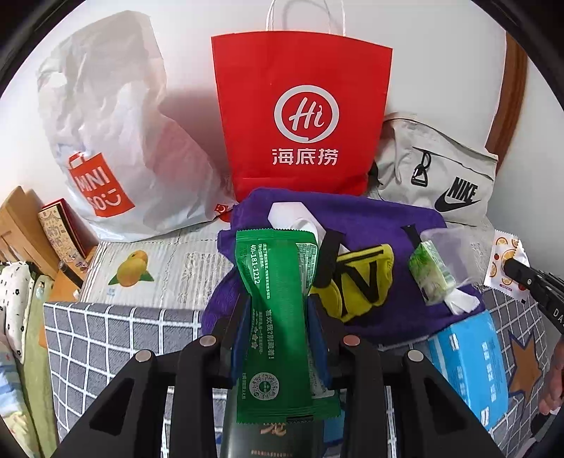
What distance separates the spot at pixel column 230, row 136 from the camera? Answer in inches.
10.6 in.
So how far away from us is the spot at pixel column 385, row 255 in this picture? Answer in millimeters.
230 mm.
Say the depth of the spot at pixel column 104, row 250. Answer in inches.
11.6 in.
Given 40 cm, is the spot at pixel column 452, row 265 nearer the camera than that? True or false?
True.
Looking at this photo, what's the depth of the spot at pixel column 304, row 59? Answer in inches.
7.3 in.
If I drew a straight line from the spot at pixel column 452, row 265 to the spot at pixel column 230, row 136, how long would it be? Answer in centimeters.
37.0 cm.
